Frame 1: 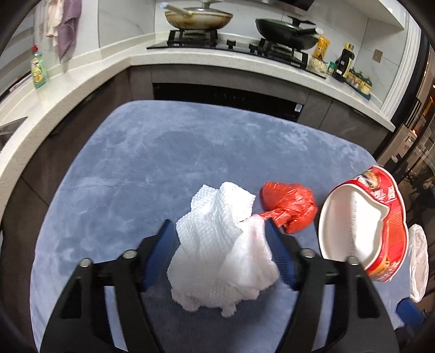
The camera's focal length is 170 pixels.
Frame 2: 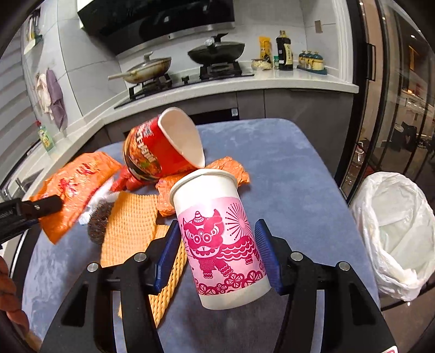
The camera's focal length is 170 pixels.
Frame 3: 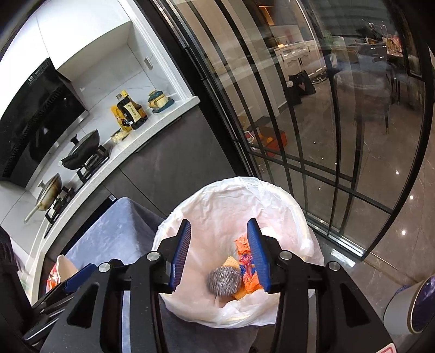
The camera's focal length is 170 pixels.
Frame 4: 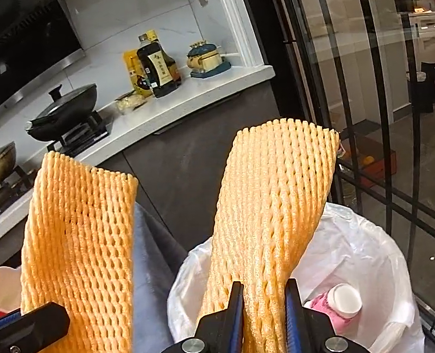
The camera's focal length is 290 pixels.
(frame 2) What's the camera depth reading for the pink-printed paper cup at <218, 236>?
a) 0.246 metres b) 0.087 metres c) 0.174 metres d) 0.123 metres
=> b
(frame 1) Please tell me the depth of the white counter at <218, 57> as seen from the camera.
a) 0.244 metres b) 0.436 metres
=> b
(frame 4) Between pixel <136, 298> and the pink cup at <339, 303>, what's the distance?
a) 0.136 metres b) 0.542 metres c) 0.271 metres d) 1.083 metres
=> c
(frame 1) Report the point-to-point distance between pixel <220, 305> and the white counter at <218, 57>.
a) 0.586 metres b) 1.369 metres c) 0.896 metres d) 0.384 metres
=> a
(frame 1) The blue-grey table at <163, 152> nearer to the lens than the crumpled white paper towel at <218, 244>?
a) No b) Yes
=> a
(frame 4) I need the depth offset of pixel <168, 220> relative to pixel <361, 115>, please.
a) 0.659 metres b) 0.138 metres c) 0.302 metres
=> c
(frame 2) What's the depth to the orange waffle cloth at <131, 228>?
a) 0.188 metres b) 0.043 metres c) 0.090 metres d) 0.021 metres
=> a
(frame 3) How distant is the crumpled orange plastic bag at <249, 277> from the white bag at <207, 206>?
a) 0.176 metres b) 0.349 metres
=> a
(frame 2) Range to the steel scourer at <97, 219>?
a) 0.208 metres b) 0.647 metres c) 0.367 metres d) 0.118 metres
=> a
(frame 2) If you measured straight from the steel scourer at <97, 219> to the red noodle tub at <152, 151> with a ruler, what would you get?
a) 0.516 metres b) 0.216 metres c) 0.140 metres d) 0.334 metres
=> c
